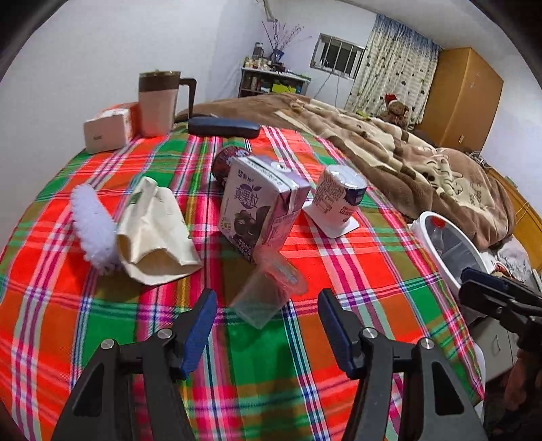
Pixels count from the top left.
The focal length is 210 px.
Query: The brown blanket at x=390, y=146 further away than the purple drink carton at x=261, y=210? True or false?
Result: True
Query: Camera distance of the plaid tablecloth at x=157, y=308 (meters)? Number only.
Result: 0.126
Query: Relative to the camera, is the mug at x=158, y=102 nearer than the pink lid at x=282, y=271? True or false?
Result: False
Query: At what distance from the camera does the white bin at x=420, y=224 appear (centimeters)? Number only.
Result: 28.4
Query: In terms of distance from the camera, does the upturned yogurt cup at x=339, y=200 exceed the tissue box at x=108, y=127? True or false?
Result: False
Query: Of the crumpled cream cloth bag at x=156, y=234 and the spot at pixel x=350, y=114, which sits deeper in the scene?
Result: spot at pixel x=350, y=114
